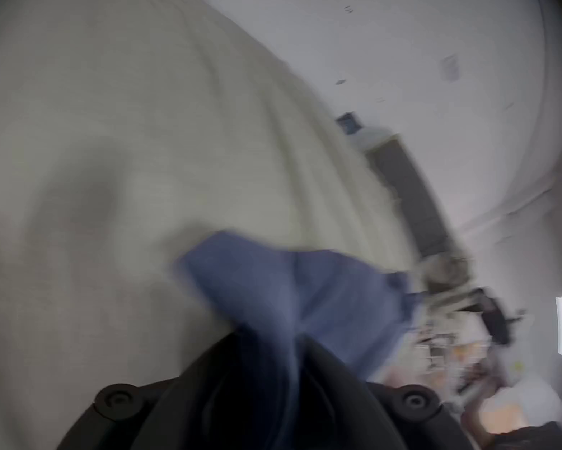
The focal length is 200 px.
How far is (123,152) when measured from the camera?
0.287 feet

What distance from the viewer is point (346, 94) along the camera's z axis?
1.015 m

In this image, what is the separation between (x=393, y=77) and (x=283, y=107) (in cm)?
109.4

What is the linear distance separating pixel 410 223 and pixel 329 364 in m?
1.249

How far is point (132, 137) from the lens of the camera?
94 millimetres

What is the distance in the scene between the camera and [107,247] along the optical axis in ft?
0.223

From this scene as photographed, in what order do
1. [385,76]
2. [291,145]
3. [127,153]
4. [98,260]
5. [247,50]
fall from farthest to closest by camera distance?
1. [385,76]
2. [247,50]
3. [291,145]
4. [127,153]
5. [98,260]

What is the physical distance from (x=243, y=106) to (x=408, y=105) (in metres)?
1.426

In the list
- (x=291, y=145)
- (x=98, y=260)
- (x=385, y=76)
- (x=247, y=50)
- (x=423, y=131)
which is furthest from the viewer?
(x=423, y=131)

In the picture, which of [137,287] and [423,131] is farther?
[423,131]

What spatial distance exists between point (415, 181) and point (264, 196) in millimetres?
1293

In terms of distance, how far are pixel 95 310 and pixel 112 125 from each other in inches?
4.06

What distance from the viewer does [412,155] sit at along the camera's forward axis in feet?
5.007

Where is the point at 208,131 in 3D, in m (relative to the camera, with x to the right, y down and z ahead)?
(-0.059, -0.079, 0.152)

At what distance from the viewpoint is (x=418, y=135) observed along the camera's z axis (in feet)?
4.337

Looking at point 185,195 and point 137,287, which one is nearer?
point 137,287

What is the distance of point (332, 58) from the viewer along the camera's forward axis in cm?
80.9

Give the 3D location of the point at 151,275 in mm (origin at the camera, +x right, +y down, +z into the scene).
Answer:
(-59, 23, 80)

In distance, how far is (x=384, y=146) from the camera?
4.348 ft

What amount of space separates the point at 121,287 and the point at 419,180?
4.696 ft

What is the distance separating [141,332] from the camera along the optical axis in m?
0.066

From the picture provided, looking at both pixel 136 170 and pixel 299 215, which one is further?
pixel 299 215

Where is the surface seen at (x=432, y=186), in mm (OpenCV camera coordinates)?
(1790, -450, 1978)
